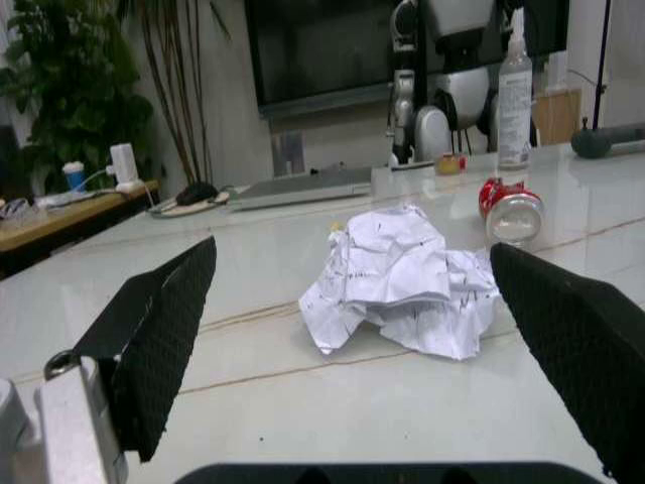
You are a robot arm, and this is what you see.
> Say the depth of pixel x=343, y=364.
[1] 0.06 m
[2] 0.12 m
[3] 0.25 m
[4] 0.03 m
3
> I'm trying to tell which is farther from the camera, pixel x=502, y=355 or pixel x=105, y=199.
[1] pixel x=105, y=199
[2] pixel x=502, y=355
1
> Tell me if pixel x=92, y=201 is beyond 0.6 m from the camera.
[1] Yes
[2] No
1
